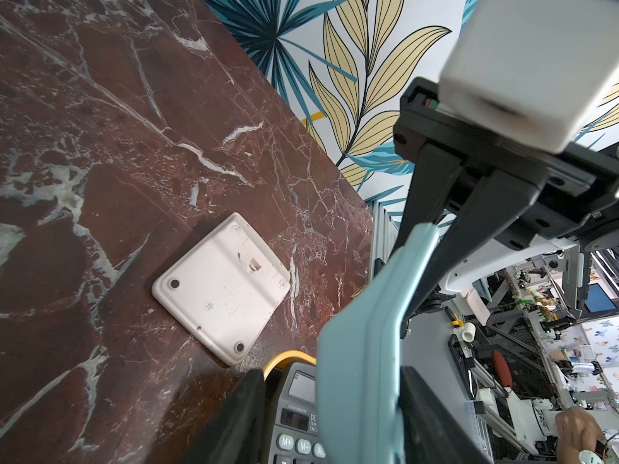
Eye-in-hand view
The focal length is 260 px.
- I need the actual distance from pixel (167,200) to pixel (165,272), not the on-screen one. In centimetres, please. Digits only.
= 8.5
- Depth of pixel (165,272) from the viewer in centimetres? Digits only.
= 27.0
- Measure pixel (65,248) to pixel (212,117), straight line. In centimetres, please. Digits only.
= 25.9
- What's the distance from my viewpoint to pixel (171,390) in centimetres? Digits only.
= 24.6
- Verify: pixel (167,200) has smaller depth from the camera than pixel (65,248). Reply YES or NO.
= NO
- distance camera pixel (277,370)
In centimetres, please. Digits only.
= 26.0
- Which is closer to where the photo was taken from, pixel (212,117) or pixel (151,246)?
= pixel (151,246)
